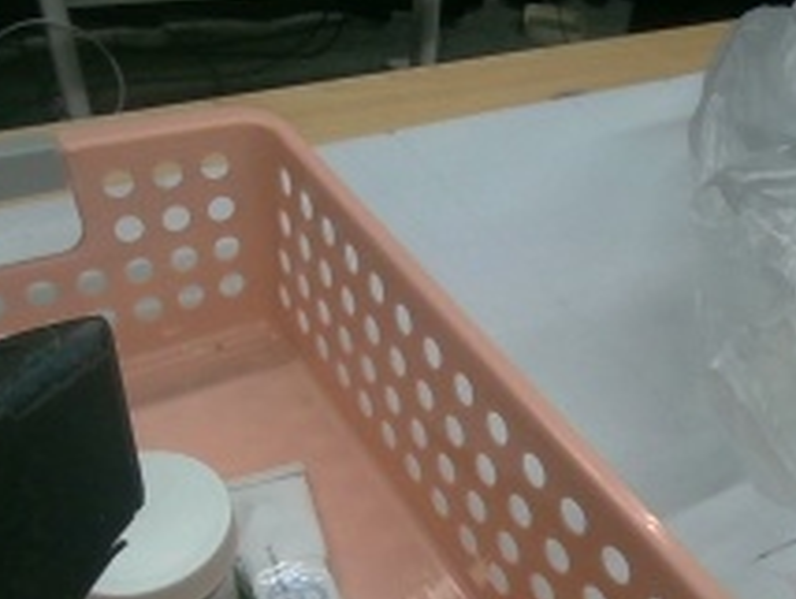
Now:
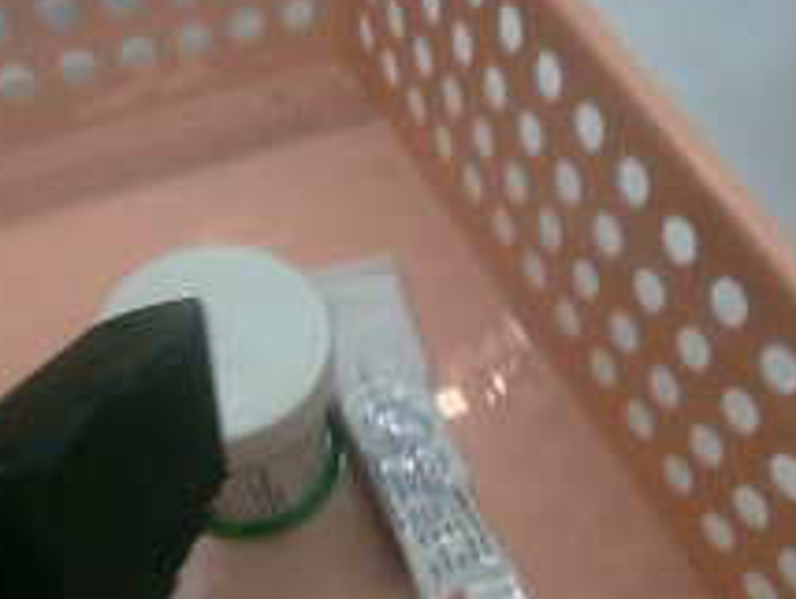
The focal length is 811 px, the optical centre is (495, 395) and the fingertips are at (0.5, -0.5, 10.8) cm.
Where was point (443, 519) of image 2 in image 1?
out of view
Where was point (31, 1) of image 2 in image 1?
[22, 288]
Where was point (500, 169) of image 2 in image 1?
[381, 390]
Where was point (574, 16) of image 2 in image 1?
[413, 277]
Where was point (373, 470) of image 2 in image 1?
out of view
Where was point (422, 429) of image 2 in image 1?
[317, 597]
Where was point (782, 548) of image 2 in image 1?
out of view
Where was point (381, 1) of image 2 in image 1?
[293, 275]
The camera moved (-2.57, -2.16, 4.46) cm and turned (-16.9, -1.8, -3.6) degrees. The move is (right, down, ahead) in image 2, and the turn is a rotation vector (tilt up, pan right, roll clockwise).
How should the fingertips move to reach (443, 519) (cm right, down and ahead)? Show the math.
Same point in image 1: out of view, so can't triangulate
Estimated depth: about 17.0 cm
Right of the camera = (x - centre x) * depth / focal length = (443 - 495) * 17.0 / 811 = -1.1 cm
Down from the camera = (y - centre y) * depth / focal length = (519 - 395) * 17.0 / 811 = 2.6 cm
From the fingertips = (right, down, depth) - fingertips = (-1.1, 2.6, 17.0) - (0.5, -0.5, 10.8) = (-1.6, 3.1, 6.2) cm
Between the fingers? no
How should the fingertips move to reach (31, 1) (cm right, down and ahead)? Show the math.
Same point in image 1: (22, 288)
Lens distortion: small
Without the rotation = (22, 288) rotated by (16.9, 1.8, 3.6) degrees = (30, -1)
Disparity in y = -1 - 1 = -2 px, too small to triangulate
Estimated depth: about 18.4 cm
Right of the camera: about -10.7 cm
Down from the camera: about -9.0 cm
From the fingertips = (right, down, depth) - fingertips = (-10.7, -9.0, 18.4) - (0.5, -0.5, 10.8) = (-11.2, -8.5, 7.6) cm
Between the fingers? no
